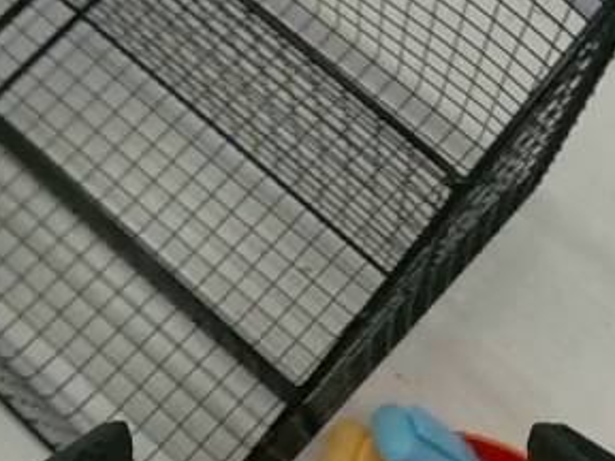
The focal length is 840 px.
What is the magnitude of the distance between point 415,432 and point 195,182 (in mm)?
211

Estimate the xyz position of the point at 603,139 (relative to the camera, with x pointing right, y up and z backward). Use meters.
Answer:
(0.155, 0.047, -0.439)

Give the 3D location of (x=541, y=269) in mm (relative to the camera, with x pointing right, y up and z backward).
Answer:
(118, -20, -420)

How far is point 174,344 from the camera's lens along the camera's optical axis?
16.36 inches

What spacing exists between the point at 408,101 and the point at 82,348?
210 millimetres

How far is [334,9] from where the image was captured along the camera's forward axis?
1.518 ft

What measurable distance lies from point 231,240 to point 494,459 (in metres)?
0.182

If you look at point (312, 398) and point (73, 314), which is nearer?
point (312, 398)

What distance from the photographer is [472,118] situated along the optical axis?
443 millimetres

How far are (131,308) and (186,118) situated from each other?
4.13 inches

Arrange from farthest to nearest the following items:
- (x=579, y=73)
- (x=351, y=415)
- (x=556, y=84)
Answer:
(x=351, y=415) → (x=579, y=73) → (x=556, y=84)

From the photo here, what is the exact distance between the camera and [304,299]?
1.374 ft

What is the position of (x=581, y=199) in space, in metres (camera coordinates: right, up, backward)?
(0.141, 0.016, -0.430)

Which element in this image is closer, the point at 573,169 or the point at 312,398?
the point at 312,398

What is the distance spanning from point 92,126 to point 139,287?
91mm

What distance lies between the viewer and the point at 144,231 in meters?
0.434

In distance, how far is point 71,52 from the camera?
467 millimetres

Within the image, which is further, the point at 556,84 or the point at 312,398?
the point at 312,398

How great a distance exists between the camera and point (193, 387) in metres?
0.409

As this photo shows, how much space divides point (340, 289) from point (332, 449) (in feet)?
0.459

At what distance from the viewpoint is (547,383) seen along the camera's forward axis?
403 mm

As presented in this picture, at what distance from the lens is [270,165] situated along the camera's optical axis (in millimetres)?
441

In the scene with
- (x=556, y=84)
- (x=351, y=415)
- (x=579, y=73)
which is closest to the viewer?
(x=556, y=84)
